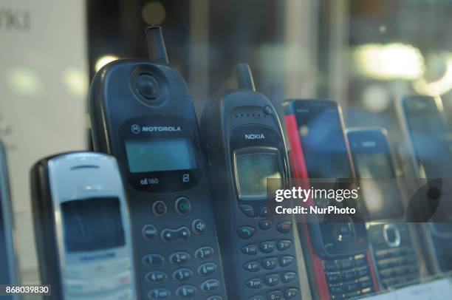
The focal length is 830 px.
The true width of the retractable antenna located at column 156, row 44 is 1.0 centimeters.
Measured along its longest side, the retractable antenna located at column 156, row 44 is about 2.3 centimeters.
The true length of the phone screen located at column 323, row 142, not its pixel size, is 4.9 centimeters.
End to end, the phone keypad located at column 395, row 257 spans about 4.3 centimeters.
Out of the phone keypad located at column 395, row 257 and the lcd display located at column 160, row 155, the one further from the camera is the phone keypad.
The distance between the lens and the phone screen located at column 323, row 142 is 53.4 centimeters.
